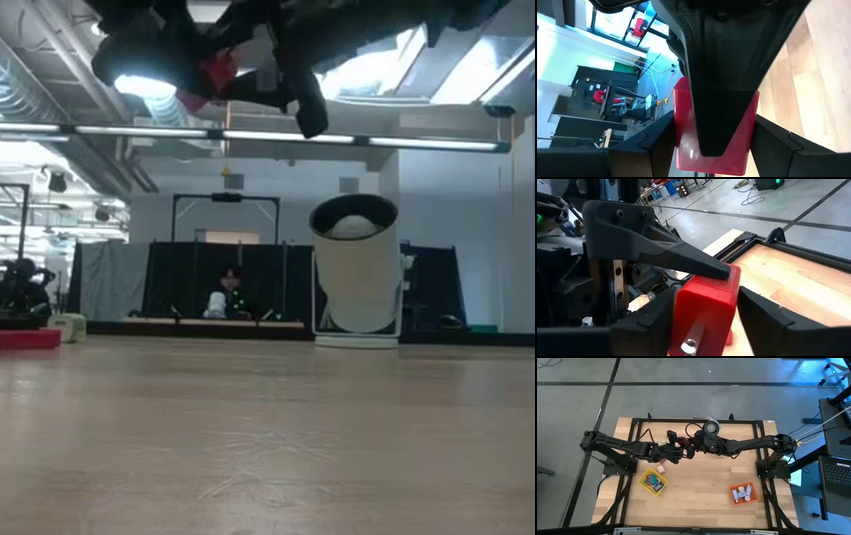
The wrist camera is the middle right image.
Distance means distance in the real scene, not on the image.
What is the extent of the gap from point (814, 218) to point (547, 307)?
236.0 centimetres

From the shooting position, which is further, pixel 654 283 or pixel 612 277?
pixel 654 283

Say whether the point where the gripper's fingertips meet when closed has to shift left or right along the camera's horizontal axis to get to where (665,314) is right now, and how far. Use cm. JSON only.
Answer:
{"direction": "left", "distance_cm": 2.4}

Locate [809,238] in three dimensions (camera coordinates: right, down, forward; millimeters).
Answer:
(1199, -285, 1631)

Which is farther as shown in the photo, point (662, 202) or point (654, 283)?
point (662, 202)

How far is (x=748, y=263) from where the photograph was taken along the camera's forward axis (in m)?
0.503

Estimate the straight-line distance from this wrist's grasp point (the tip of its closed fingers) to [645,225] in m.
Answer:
0.068

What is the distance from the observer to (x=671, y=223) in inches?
172.45

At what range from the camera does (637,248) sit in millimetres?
93

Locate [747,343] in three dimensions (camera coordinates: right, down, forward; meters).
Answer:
(0.111, 0.158, 0.326)

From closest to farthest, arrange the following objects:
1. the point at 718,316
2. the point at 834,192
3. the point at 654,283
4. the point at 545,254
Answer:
the point at 718,316 < the point at 545,254 < the point at 654,283 < the point at 834,192

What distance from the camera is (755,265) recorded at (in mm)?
486

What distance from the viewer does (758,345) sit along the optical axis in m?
0.079

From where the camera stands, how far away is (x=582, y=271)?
0.107 meters

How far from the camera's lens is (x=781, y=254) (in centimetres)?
46.6

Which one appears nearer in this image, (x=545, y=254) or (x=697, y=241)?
(x=545, y=254)

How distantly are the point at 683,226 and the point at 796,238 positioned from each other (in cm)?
248.0

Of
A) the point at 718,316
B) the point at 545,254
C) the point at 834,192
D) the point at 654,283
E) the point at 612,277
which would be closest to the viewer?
the point at 718,316

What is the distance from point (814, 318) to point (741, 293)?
30.1cm

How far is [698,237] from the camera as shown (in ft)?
9.502

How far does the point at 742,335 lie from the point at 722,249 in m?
0.331

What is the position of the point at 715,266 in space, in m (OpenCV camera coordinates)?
(0.012, 0.000, 0.089)

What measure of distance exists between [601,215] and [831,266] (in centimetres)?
45.9

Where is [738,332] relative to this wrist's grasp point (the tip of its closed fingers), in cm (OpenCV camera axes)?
(9.0, 12.9, 24.2)

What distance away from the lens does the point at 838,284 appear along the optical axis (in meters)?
0.328

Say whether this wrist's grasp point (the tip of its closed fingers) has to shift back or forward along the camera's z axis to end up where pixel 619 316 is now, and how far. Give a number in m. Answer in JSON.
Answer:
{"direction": "forward", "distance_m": 0.019}

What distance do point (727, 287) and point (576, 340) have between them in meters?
0.064
